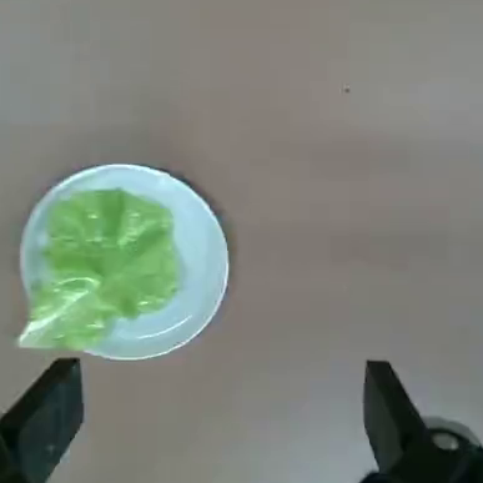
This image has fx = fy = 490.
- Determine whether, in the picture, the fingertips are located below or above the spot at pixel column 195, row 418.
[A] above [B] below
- [A]
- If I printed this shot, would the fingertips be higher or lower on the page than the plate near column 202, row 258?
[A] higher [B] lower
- [B]
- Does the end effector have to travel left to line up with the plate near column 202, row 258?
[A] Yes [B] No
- [A]
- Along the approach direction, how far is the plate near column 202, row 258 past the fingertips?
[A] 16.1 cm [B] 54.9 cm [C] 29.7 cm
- [C]
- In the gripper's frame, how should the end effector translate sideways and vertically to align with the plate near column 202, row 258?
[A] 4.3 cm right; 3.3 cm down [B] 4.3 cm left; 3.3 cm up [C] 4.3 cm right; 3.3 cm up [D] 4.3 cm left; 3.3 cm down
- [D]
